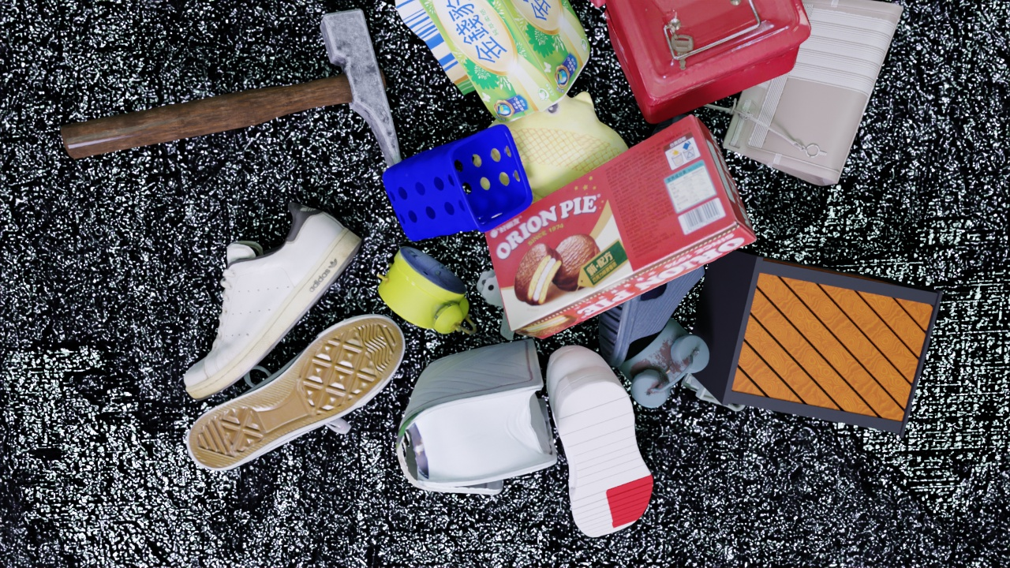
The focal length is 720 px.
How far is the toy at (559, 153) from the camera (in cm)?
74.5
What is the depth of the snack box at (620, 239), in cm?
67.7
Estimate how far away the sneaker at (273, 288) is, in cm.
74.8
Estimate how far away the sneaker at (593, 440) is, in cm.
77.4
